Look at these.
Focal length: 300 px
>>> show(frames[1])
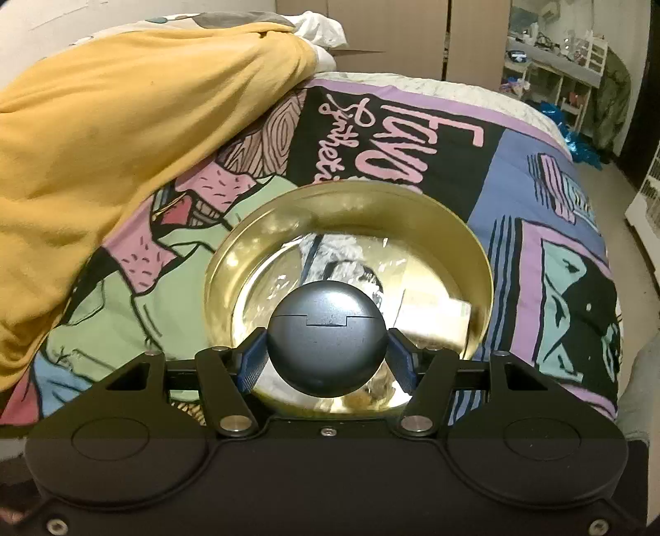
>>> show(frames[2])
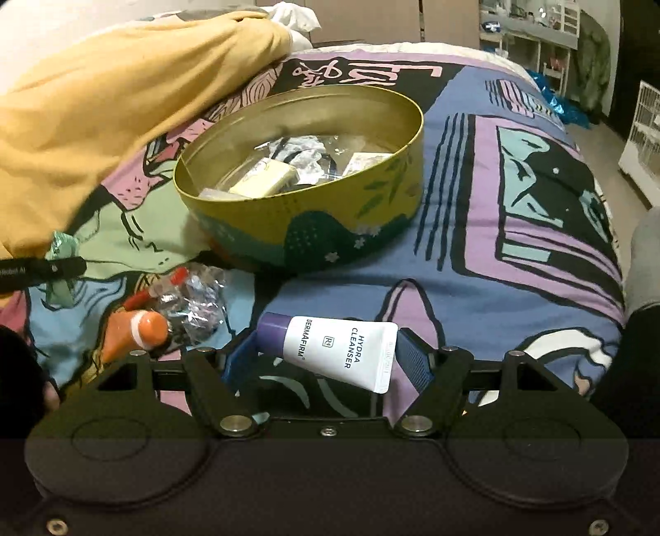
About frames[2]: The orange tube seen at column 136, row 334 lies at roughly 206 mm from the camera.
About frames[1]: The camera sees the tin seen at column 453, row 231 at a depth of 310 mm.
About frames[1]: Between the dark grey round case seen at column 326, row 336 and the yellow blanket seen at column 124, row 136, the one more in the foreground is the dark grey round case.
